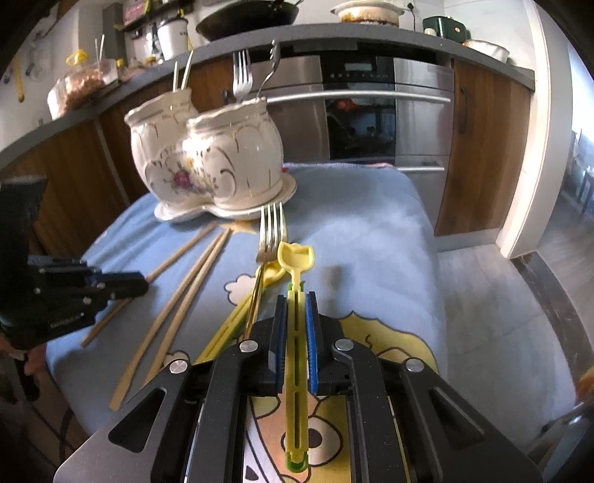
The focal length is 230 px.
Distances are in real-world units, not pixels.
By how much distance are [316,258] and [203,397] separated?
0.450 ft

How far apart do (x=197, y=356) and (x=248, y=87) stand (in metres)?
0.263

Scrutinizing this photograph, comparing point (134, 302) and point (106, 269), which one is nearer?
point (134, 302)

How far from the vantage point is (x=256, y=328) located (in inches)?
3.73

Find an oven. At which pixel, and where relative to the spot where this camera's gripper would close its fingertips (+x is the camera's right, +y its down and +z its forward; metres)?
[371, 107], offset (0.191, -0.392, 0.362)

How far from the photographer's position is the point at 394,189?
0.810 ft

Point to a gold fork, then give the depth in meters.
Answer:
[270,230], 0.201 meters

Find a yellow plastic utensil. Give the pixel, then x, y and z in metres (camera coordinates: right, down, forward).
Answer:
[294, 260], at (-0.002, 0.010, 0.149)

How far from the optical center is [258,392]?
6.6 cm

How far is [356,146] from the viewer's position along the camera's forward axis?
56.7cm

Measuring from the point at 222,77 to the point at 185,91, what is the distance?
35.9cm

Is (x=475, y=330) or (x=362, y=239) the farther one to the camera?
(x=475, y=330)

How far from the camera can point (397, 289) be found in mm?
146

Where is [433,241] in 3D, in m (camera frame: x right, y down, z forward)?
(0.126, -0.004, 0.186)

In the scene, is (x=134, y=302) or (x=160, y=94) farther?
(x=160, y=94)

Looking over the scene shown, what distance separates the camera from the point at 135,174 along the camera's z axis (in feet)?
1.863

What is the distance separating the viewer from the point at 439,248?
0.827m

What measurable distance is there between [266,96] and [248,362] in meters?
0.573

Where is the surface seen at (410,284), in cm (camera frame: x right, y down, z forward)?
(8.0, 2.8, 14.7)

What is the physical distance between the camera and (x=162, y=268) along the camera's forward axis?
7.78 inches

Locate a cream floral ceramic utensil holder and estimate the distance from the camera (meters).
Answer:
(207, 160), 0.180 meters
